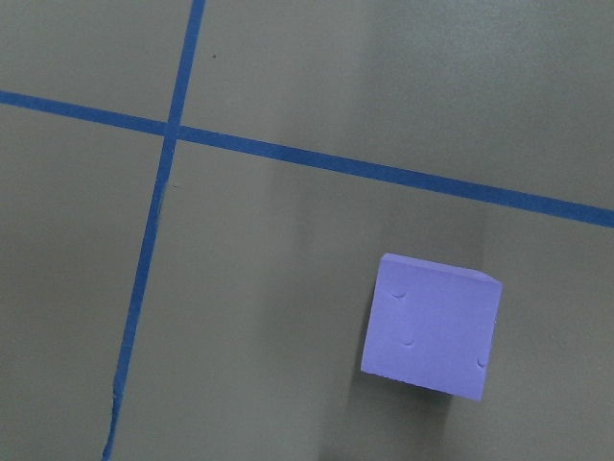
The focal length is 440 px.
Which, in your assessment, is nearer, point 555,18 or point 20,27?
point 555,18

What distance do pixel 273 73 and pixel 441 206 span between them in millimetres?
146

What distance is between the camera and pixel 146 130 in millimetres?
329

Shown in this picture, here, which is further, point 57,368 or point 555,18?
point 57,368

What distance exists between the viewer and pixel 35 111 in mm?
347

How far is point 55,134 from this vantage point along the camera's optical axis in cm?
34.4

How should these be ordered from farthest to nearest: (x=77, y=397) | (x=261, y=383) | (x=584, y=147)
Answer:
1. (x=77, y=397)
2. (x=261, y=383)
3. (x=584, y=147)

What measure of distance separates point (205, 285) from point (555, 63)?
0.271m

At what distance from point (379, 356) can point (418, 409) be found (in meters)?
0.083

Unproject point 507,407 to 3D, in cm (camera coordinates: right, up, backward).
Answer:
(12.6, -11.2, -27.6)

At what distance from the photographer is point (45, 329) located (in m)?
0.348

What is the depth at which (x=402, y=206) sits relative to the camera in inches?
11.40

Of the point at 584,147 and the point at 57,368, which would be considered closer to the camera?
the point at 584,147

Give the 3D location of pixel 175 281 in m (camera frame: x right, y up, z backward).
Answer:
(-0.097, -0.039, -0.324)

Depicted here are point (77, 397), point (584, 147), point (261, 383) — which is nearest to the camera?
point (584, 147)

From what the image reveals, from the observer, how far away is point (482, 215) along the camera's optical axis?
0.279 meters

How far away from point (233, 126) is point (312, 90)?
0.061 meters

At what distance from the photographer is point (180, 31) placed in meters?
0.323

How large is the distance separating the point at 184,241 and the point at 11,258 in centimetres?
15.2

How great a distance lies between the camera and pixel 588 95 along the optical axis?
0.872 feet

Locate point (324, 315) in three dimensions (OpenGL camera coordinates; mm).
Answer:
(12, -59, -301)

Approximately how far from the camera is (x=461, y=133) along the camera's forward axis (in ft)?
0.924

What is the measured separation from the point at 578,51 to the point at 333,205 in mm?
176
